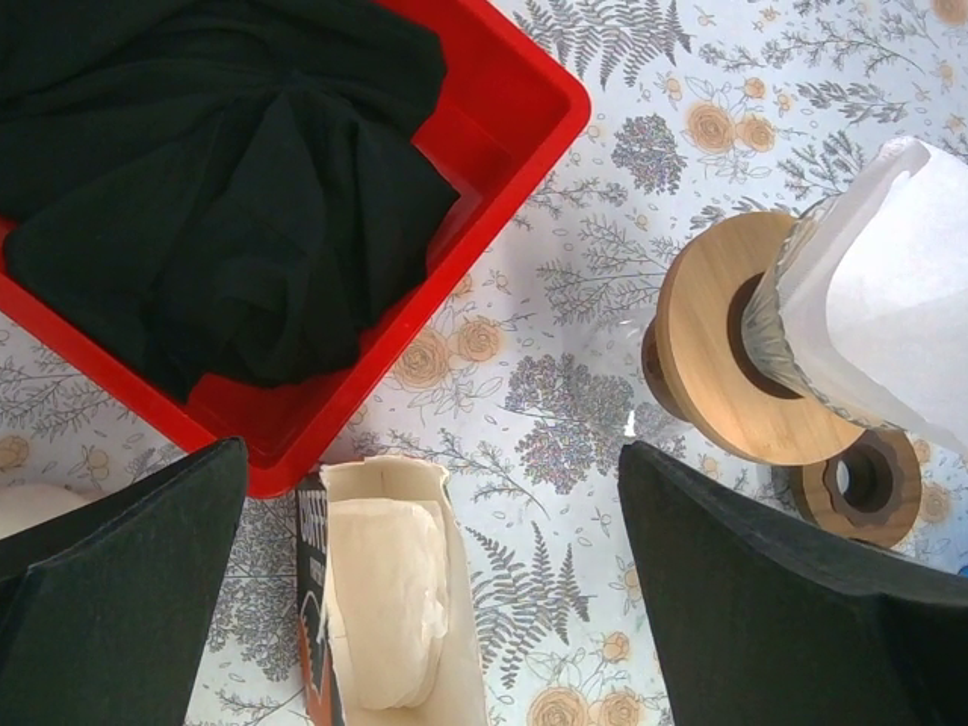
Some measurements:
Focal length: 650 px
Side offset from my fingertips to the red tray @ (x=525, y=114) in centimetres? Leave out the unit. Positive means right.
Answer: 5.2
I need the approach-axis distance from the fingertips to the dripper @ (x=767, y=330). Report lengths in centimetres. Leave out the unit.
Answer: 9.7
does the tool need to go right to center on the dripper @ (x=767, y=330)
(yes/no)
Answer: yes
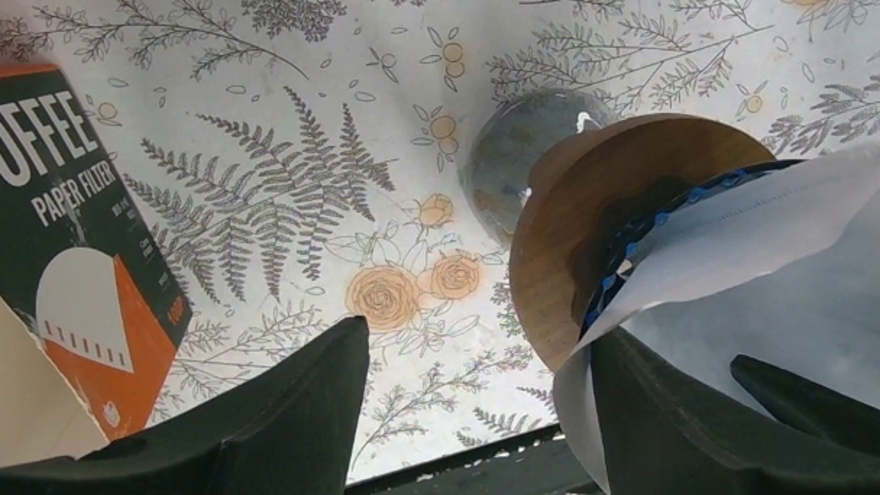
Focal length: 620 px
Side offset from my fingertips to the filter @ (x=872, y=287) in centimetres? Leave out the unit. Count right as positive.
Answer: 9.5
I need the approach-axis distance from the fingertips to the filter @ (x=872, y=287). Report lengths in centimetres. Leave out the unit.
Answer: 0.8
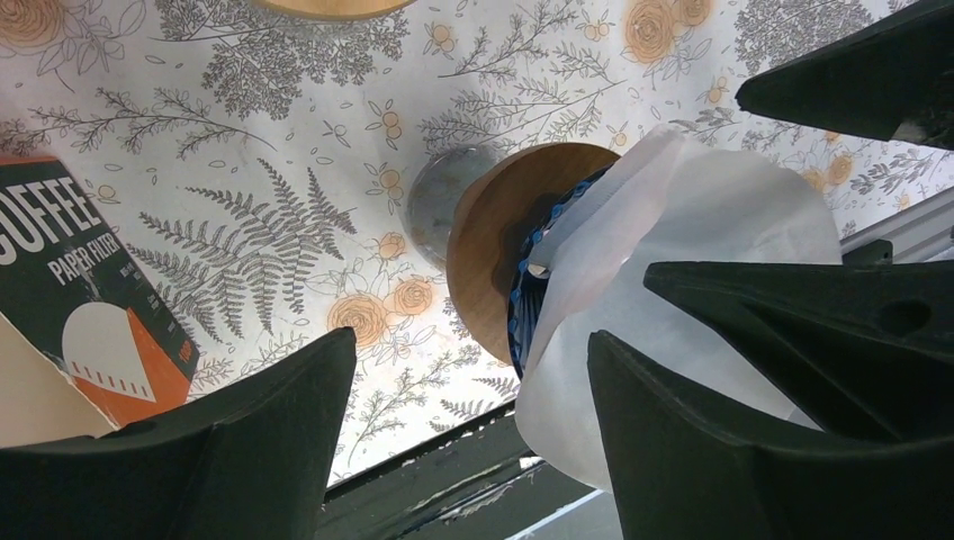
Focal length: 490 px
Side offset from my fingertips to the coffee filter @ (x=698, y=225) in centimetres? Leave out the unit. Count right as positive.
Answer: 6.4
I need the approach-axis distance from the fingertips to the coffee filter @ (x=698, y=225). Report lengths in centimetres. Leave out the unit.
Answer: 1.7
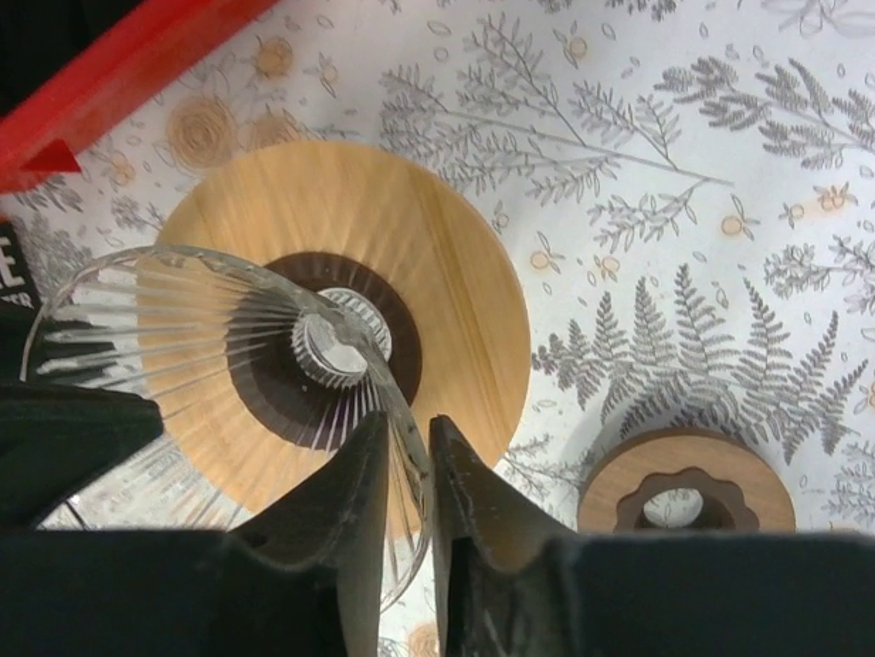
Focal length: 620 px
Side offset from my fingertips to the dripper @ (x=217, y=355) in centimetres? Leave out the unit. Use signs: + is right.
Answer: -5.7
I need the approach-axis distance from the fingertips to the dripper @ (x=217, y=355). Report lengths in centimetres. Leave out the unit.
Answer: 3.3
